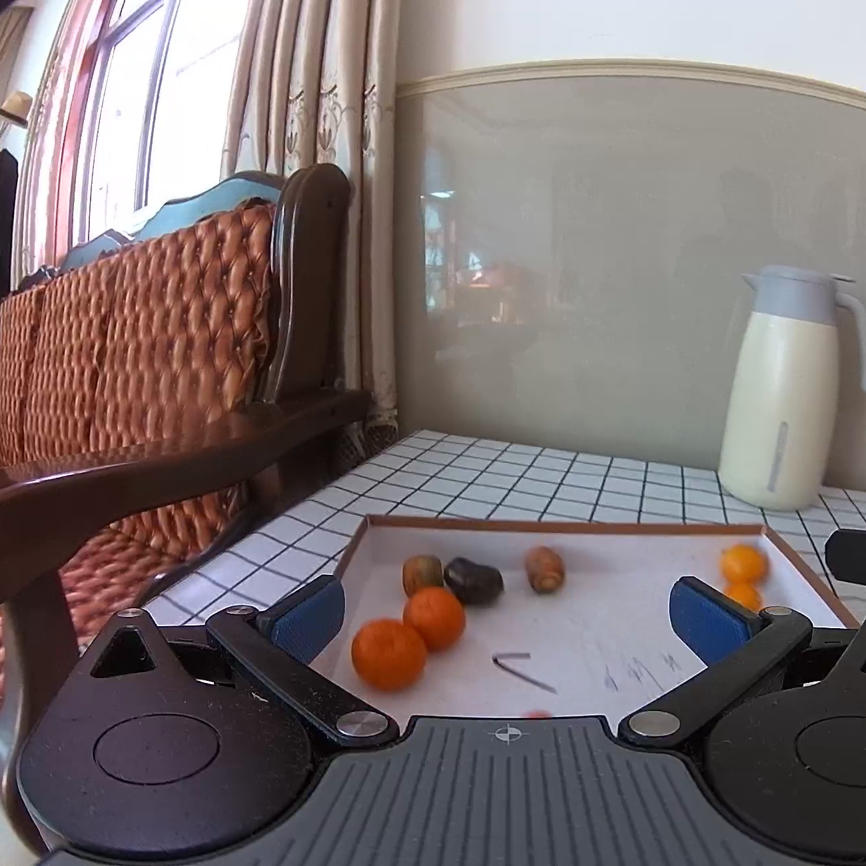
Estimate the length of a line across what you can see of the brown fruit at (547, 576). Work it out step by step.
Physical size ~ 3.7 cm
Edge pixels: (538, 546), (552, 593)
Size in pixels = sqrt((552 - 538)**2 + (593 - 546)**2) = 49 px
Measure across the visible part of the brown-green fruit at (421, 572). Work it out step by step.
Physical size ~ 3.1 cm
Edge pixels: (401, 580), (442, 566)
Size in pixels = sqrt((442 - 401)**2 + (580 - 566)**2) = 43 px
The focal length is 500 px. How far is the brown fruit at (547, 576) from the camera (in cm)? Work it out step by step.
Distance from the camera = focal length * physical size / size in pixels = 500 * 3.7 / 49 = 37.8 cm
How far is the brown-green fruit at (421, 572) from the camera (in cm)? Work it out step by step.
Distance from the camera = focal length * physical size / size in pixels = 500 * 3.1 / 43 = 36.0 cm
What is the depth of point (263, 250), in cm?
58.2
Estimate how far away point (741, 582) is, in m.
0.361
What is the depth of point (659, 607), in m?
0.349
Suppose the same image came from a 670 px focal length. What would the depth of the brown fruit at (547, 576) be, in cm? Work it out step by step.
Distance from the camera = focal length * physical size / size in pixels = 670 * 3.7 / 49 = 50.6 cm
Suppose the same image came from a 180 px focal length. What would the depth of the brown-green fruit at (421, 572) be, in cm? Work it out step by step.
Distance from the camera = focal length * physical size / size in pixels = 180 * 3.1 / 43 = 13.0 cm
